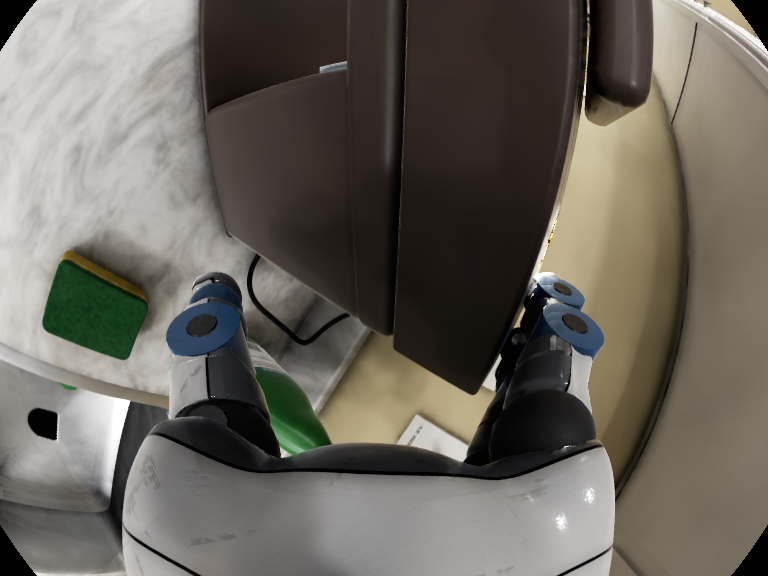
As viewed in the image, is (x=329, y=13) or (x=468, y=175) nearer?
(x=468, y=175)

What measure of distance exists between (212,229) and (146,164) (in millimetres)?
97

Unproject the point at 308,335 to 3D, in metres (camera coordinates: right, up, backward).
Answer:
(-0.110, -0.069, -0.382)

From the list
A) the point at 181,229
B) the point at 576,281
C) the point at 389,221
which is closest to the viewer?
the point at 389,221

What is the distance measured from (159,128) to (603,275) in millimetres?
516

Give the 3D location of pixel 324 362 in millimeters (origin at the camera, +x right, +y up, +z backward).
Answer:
(-81, -102, -356)

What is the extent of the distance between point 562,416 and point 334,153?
0.365 ft

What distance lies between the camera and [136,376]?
19.8 centimetres

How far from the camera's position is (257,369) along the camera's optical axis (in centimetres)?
24.2

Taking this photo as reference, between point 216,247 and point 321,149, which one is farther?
point 216,247

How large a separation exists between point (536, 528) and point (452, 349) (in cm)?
8.6

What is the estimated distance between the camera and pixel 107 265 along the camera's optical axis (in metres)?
0.15

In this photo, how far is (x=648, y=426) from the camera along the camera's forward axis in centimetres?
18.6

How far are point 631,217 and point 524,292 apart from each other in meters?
0.42

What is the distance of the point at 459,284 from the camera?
0.299 feet

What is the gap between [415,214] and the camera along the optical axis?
89 mm

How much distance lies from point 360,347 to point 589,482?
1.163 ft

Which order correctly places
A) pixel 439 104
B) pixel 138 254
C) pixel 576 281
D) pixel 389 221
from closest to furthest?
pixel 439 104, pixel 389 221, pixel 138 254, pixel 576 281

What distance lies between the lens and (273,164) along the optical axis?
0.421ft

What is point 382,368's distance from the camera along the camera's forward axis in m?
0.35

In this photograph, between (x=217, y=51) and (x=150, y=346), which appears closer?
(x=217, y=51)

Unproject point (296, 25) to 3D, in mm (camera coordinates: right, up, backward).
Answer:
(-87, 261, -170)

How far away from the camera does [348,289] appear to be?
0.14 metres
